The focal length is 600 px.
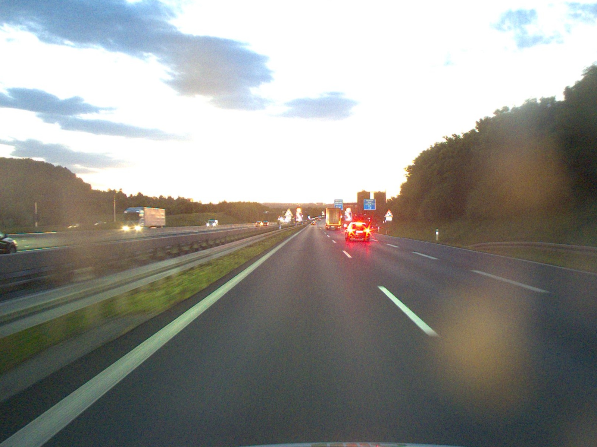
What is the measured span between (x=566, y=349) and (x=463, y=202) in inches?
2320

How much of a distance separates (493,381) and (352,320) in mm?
3619

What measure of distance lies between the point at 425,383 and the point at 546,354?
2.00 m

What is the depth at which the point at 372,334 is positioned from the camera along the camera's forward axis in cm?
814

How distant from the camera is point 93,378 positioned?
5.95 metres

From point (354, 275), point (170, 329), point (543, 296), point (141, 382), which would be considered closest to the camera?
point (141, 382)

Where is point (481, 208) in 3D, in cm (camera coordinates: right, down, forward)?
(1580, -126, 5134)

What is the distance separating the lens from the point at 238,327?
8.82m

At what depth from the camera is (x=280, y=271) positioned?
1841 cm

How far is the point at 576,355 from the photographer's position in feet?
22.7

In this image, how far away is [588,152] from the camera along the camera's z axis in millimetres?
29113

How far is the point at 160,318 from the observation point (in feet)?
31.6

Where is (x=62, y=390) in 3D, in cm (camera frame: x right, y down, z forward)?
(-211, 143, 552)

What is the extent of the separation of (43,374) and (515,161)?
48.2m

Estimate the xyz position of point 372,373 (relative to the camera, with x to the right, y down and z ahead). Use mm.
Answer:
(757, 1449, 6100)

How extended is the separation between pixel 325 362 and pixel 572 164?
29684 mm

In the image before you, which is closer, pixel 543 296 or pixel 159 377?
pixel 159 377

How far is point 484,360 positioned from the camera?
21.8 ft

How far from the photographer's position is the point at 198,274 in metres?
15.7

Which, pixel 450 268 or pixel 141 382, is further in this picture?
pixel 450 268

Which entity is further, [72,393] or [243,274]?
[243,274]

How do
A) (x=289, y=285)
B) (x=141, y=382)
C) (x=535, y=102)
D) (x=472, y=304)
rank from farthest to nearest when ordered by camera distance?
(x=535, y=102)
(x=289, y=285)
(x=472, y=304)
(x=141, y=382)

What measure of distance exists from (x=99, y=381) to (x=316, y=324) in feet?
12.7
